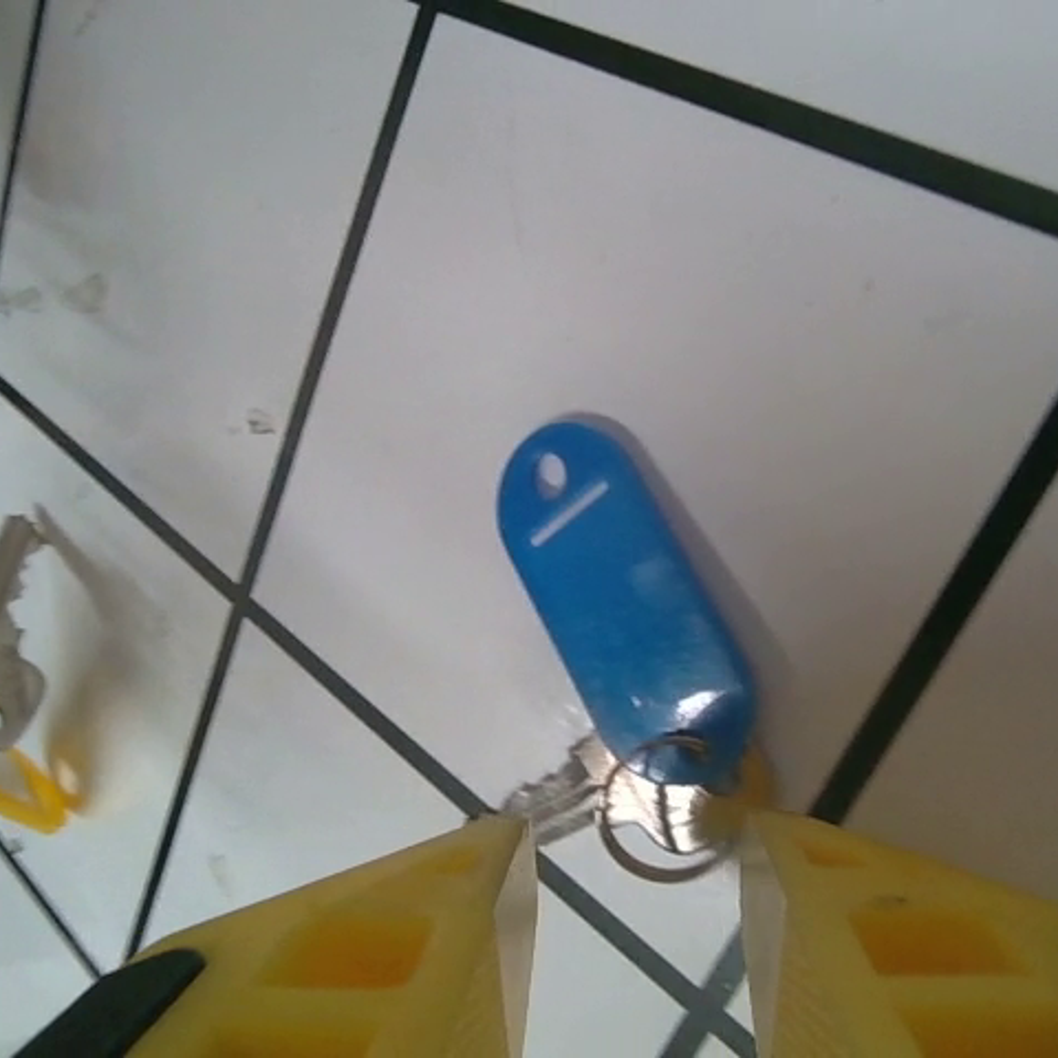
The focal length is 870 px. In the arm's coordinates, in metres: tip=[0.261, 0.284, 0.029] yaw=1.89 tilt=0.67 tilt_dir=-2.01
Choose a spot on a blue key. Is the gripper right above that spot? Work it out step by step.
Blue key: at (624, 596)
Going straight down, the gripper lands at: (702, 814)
Error right in the picture ≈ -0.008 m
Error up in the picture ≈ 0.027 m
Picture right, in the arm's axes = (cos(yaw), sin(yaw)) = (cos(1.89), sin(1.89)) = (-0.314, 0.949)
Picture up, in the arm's axes = (-sin(yaw), cos(yaw)) = (-0.949, -0.314)
Move = error right × picture right + error up × picture up = -0.008 × (-0.314, 0.949) + 0.027 × (-0.949, -0.314) = (-0.023, -0.016) m
Goal = tip + move = (0.261, 0.284) + (-0.023, -0.016) = (0.238, 0.268) m
Length of the move = √((-0.023)² + (-0.016)²) = 0.028 m
Lined up (within 0.02 m)? 0.028 ≥ 0.02, so no
